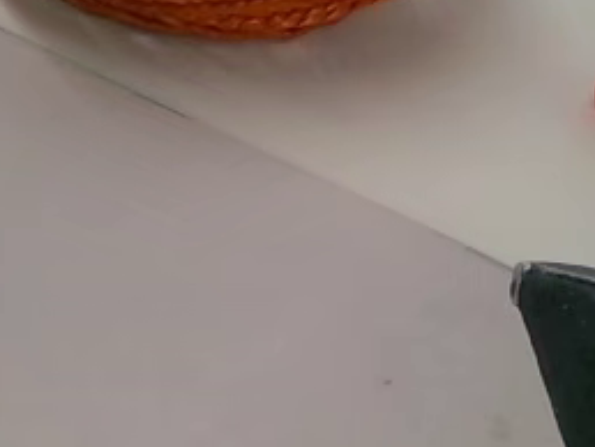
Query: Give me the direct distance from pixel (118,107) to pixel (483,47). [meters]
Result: 0.194 m
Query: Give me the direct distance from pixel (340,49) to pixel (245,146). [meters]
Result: 0.091 m
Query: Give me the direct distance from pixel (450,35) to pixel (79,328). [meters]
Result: 0.261 m
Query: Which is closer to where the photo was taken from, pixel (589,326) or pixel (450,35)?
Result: Pixel (589,326)
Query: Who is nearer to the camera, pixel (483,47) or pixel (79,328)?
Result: Pixel (79,328)
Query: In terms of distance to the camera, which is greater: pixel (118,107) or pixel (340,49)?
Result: Pixel (340,49)
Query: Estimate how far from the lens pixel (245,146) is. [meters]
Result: 0.381 m
